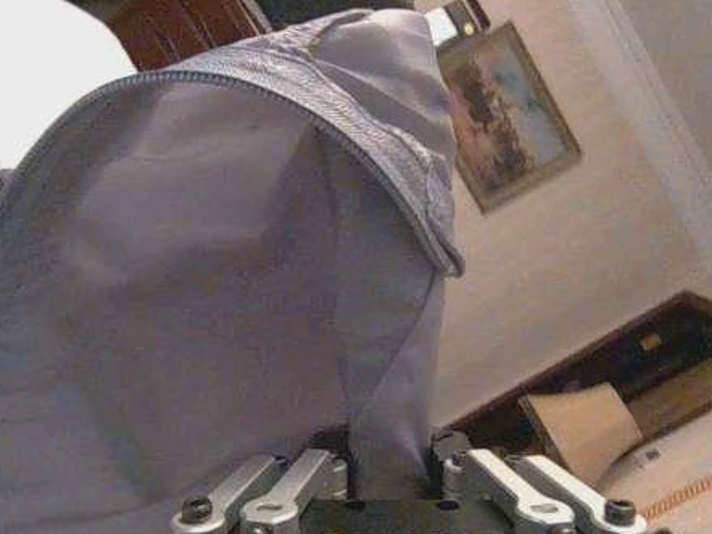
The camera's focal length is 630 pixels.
### Tell me the distance from the viewpoint to the surface at (566, 443). (Unit: metres) Round it.
2.2 m

### depth of the surface at (682, 455)
(Unit: metres) Round it.
2.3 m

### Between the surface at (505, 60) and the surface at (678, 180), how far is it? (Unit: metres) Round it.
1.2 m

### For this image, determine the depth of the surface at (666, 29). (Unit: metres) Round it.
3.1 m

### Please report the distance between the lens and the surface at (505, 60). (Unit: metres) Round it.
3.4 m

### Find the real distance, not the image one, between the surface at (501, 90) and the surface at (682, 455). (Unit: metres) Round it.
2.1 m

